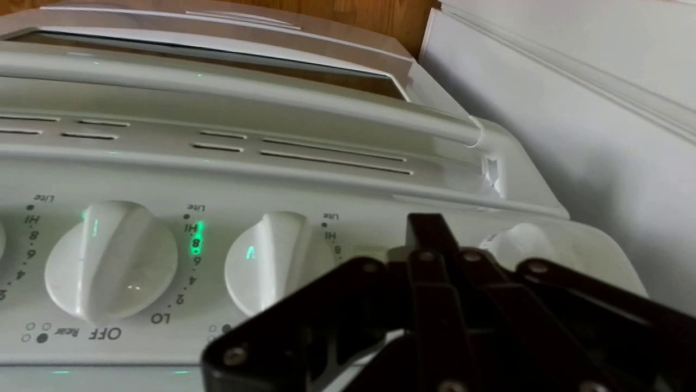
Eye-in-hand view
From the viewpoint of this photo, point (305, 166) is 0.26 m away.
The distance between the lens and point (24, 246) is 0.18 m.
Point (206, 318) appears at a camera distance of 0.18 m.
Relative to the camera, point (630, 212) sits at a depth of 0.36 m.
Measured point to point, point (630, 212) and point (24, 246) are 0.43 m apart.
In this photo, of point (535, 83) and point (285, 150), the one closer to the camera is point (285, 150).
